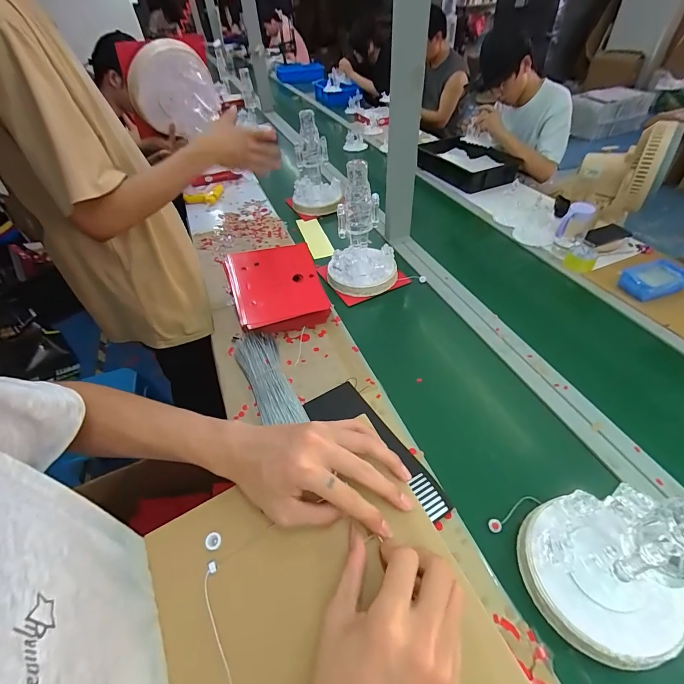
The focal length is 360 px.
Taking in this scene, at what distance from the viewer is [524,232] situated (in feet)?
4.013

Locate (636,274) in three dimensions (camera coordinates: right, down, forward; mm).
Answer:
(817, -187, 1007)

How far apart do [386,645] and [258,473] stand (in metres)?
0.139

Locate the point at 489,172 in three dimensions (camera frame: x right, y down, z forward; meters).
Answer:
(0.567, -0.649, 1.392)

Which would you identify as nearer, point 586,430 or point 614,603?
point 614,603

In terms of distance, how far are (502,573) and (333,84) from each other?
2782 mm

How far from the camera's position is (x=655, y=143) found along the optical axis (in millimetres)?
919

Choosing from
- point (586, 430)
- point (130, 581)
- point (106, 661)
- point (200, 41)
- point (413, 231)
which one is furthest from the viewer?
point (413, 231)

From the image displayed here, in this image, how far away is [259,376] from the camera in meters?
0.811

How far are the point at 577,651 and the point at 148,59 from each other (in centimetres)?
145.3

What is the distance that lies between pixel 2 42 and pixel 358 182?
2.128 feet

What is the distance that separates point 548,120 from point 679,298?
917 mm

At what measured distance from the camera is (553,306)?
121.5 centimetres

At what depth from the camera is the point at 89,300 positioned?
890mm

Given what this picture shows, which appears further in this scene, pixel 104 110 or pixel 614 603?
pixel 104 110

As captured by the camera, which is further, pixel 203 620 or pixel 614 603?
pixel 614 603

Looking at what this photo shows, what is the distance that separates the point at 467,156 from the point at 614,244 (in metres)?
0.812

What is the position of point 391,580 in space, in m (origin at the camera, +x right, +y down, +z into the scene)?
(0.032, 0.154, 0.235)

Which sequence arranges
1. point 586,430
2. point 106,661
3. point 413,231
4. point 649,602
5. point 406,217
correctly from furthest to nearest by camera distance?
1. point 413,231
2. point 406,217
3. point 586,430
4. point 649,602
5. point 106,661

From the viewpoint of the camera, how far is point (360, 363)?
2.867 ft

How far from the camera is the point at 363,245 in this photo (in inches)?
41.55

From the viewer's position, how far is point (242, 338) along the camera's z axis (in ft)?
3.031

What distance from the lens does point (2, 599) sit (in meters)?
0.164
